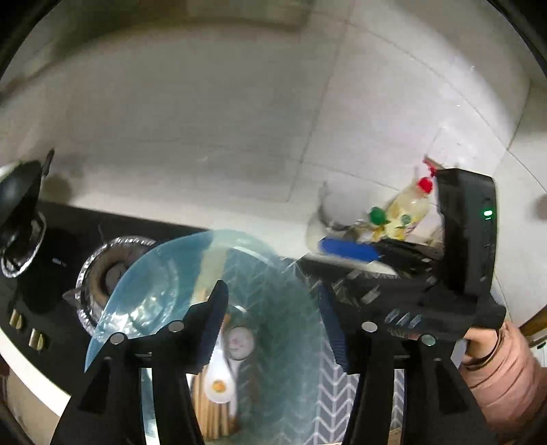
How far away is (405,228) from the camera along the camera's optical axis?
0.401 metres

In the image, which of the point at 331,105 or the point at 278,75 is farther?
the point at 331,105

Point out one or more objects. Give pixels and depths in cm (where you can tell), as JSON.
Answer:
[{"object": "clear blue glass bowl", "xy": [160, 273]}, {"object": "black gas hob", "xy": [51, 246]}, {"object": "dark pan", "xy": [21, 192]}, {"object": "foil-ringed burner", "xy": [112, 260], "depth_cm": 29.7}]

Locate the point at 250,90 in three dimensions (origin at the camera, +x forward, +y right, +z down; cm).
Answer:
(30.3, -3.8, -24.5)

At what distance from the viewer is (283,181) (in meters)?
0.444

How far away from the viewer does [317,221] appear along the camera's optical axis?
427 millimetres

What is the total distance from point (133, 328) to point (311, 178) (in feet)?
1.456

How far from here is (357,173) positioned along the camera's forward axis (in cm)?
41.9

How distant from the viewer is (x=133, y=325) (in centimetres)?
25.7

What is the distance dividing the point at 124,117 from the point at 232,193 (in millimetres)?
313

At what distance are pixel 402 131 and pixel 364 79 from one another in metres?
0.136

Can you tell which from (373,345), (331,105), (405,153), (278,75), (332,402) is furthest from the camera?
(405,153)

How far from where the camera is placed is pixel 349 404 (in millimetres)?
245

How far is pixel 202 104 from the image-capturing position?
31.7 cm

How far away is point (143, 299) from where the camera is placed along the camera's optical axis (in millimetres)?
285

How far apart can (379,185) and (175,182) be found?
1.549ft

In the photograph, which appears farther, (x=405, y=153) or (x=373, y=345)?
(x=405, y=153)

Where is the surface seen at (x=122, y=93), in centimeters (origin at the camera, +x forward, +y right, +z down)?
(27.1, -30.2, -28.0)
